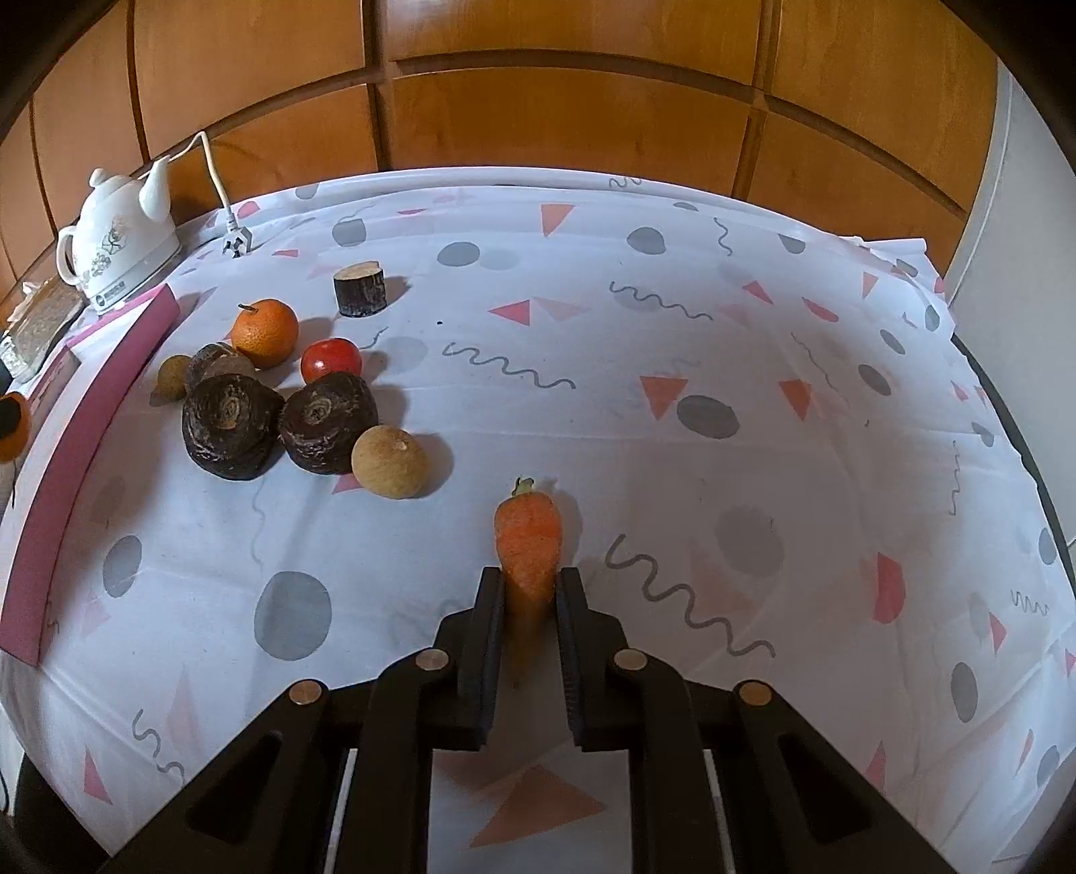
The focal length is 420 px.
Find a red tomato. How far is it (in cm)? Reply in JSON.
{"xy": [327, 356], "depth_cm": 16.7}
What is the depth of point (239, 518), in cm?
13.6
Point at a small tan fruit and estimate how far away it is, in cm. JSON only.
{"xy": [390, 465], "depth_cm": 13.5}
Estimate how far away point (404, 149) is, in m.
0.33
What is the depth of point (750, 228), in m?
0.26
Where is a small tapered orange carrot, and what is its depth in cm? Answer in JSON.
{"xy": [528, 532], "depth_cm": 12.2}
